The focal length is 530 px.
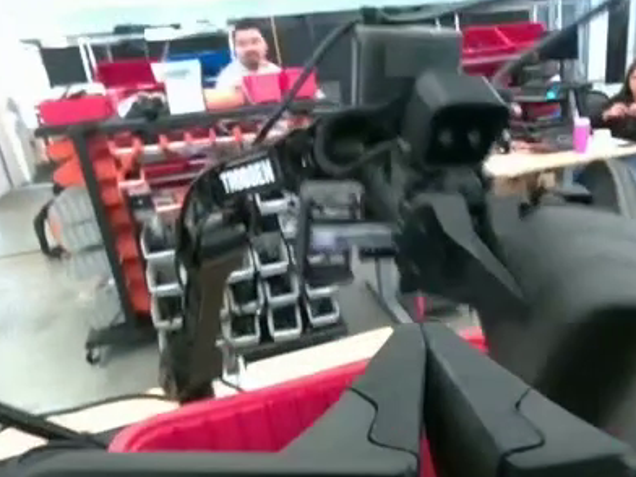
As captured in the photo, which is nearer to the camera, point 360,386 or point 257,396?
point 360,386

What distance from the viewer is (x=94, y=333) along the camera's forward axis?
2.971 meters

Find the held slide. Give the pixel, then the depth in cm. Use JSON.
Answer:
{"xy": [609, 325], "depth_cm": 21.6}

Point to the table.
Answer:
(571,158)

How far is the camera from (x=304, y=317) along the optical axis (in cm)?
255.3

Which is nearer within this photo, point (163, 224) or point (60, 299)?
point (163, 224)

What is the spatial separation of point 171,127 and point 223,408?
6.216ft

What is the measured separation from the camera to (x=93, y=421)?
0.893 m

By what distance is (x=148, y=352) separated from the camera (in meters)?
2.809

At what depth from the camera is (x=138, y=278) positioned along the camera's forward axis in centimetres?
278.0

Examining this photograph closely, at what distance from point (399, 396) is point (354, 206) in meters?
0.266

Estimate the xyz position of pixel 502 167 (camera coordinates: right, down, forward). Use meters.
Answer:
(0.948, -0.363, 2.613)

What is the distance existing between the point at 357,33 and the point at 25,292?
4.132 metres

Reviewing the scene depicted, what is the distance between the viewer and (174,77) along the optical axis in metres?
2.250

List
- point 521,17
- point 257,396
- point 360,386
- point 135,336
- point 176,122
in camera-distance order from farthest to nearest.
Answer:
point 521,17 → point 135,336 → point 176,122 → point 257,396 → point 360,386

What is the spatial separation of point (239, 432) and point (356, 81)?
0.386 m

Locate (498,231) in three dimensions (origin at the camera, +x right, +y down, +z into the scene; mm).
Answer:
(102, -4, 285)

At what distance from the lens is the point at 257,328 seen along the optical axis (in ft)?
8.156

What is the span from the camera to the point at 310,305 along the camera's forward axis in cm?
257.8
